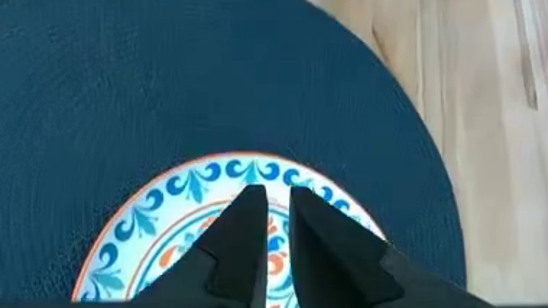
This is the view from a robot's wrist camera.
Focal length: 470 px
<question>Looking from the camera, how much further away is the point at (437,61) than the point at (110,172)?</question>
<answer>That's about 15.7cm.</answer>
<question>Looking from the camera, how much further away is the point at (64,94) than the point at (326,208)?</question>
<answer>That's about 18.0cm.</answer>
<question>Looking from the camera, how much further away is the point at (354,15) than the point at (333,149)?</question>
<answer>That's about 5.9cm.</answer>
<question>depth of the point at (425,49)</question>
<answer>Estimated at 42.5cm.</answer>
